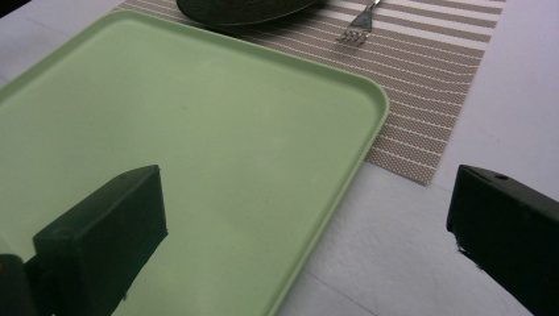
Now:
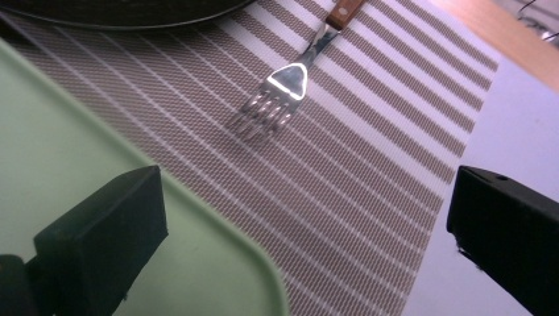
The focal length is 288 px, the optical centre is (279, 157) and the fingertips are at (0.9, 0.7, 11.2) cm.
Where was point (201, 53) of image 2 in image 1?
[313, 26]
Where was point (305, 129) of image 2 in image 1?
[378, 40]
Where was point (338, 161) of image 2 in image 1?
[402, 49]
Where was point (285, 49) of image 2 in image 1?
[356, 12]
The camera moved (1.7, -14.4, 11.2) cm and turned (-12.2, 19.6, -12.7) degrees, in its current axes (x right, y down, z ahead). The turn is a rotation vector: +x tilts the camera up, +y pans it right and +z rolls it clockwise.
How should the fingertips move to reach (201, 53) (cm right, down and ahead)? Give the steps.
Match in image 1: (313, 26)
Lens distortion: small
Corrected for the turn = (313, 26) rotated by (12.2, -19.6, 12.7) degrees = (251, -56)
Shift in y = -56 - 53 = -109 px
Pixels from centre = -56 - 157 = -213 px
Depth = (focal length * move down - pixels from centre * move ahead) / shift = (288 * (-14.4) - (-213) * 11.2) / (-109) = (-4147.2 - (-2385.6)) / (-109) = -1761.6 / (-109) = 16.2 cm
Right of the camera = (x - centre x) * depth / focal length = (201 - 279) * 16.2 / 288 = -4.4 cm
Down from the camera = (y - centre y) * depth / focal length = (53 - 157) * 16.2 / 288 = -5.8 cm
From the fingertips = (right, down, depth) - fingertips = (-4.4, -5.8, 16.2) - (0.9, 0.7, 11.2) = (-5.3, -6.5, 5.0) cm
Is that point where the fingertips would close? no
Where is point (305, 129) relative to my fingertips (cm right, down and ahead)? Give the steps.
Match in image 1: (378, 40)
Lens distortion: small
Corrected for the turn = (378, 40) rotated by (12.2, -19.6, 12.7) degrees = (312, -11)
Shift in y = -11 - 129 = -140 px
Pixels from centre = -11 - 157 = -168 px
Depth = (focal length * move down - pixels from centre * move ahead) / shift = (288 * (-14.4) - (-168) * 11.2) / (-140) = (-4147.2 - (-1881.6)) / (-140) = -2265.6 / (-140) = 16.2 cm
Right of the camera = (x - centre x) * depth / focal length = (305 - 279) * 16.2 / 288 = 1.5 cm
Down from the camera = (y - centre y) * depth / focal length = (129 - 157) * 16.2 / 288 = -1.6 cm
From the fingertips = (right, down, depth) - fingertips = (1.5, -1.6, 16.2) - (0.9, 0.7, 11.2) = (0.6, -2.3, 5.0) cm
Is that point where the fingertips would close? no
